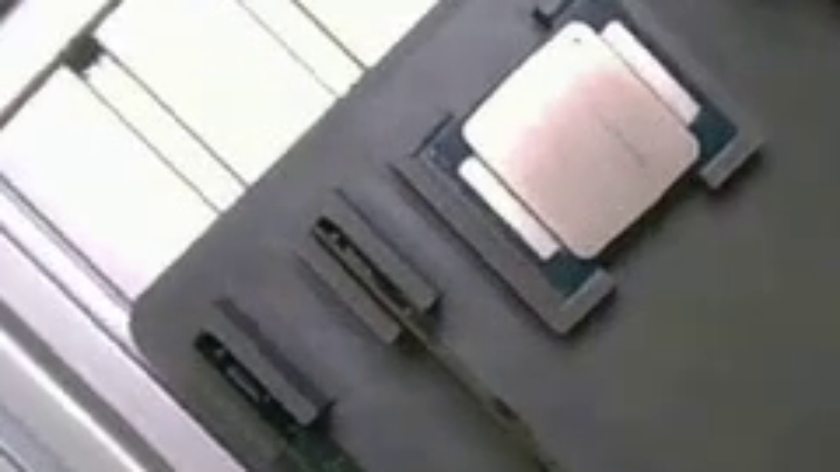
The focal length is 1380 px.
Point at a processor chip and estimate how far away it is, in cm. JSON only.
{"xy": [586, 141], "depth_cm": 30.4}
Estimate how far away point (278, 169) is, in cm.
32.2
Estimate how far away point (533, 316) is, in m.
0.320
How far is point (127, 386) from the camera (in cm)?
33.2
